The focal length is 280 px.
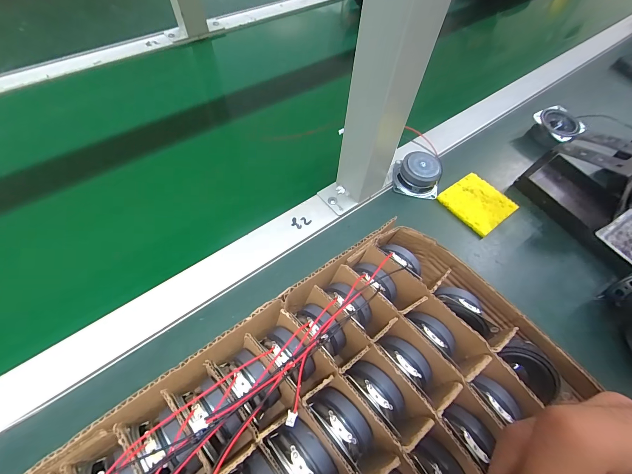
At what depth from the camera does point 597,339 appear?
0.256m

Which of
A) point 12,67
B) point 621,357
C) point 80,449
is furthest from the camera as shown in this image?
point 12,67

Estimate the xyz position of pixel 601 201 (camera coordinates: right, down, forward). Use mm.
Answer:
(299, -37, 294)

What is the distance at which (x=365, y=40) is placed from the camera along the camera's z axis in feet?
0.687

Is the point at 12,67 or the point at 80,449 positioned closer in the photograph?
the point at 80,449

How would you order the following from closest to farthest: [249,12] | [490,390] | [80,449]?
[80,449]
[490,390]
[249,12]

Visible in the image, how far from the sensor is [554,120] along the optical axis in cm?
37.1

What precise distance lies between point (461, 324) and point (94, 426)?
23.8 centimetres

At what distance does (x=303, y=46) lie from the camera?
54.1 cm

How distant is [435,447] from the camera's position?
0.569ft

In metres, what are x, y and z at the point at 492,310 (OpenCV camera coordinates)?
(0.145, 0.061, 0.231)

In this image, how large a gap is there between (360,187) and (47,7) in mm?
692

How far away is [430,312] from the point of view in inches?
8.48

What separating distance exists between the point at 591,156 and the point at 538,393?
0.772 ft

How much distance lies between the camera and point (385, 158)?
0.284m

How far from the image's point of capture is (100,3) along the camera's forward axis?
53.9 cm

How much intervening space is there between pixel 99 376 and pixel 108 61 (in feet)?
1.554

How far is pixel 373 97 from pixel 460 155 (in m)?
0.199

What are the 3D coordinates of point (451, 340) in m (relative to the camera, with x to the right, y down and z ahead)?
(0.100, 0.076, 0.206)

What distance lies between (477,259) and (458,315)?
0.122 m

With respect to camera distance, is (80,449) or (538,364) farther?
(538,364)

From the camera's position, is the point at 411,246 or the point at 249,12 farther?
the point at 249,12

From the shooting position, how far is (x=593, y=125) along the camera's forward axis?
0.359 m
